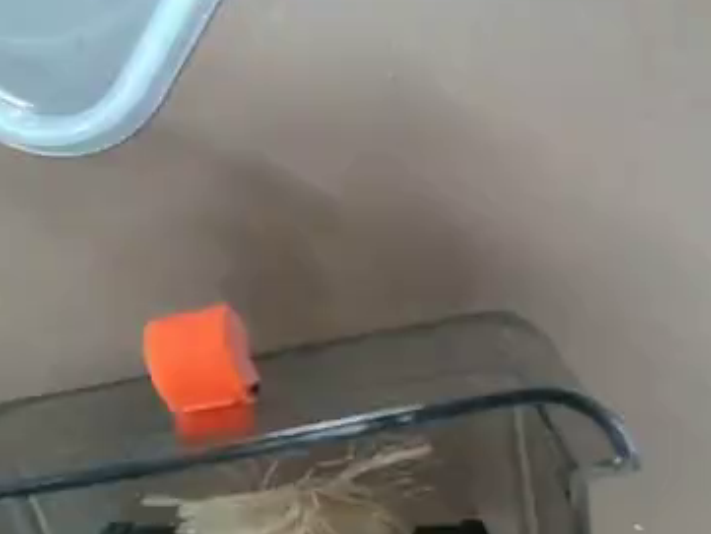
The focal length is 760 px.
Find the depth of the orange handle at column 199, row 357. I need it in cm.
Around 13.1 cm.

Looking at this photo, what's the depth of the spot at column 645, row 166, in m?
I'd say 0.196 m.

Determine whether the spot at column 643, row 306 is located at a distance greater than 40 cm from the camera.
No.

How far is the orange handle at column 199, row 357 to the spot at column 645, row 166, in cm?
It's about 12.7 cm.

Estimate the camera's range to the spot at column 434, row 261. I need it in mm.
It's 204 mm away.

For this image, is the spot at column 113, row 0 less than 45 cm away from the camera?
Yes.

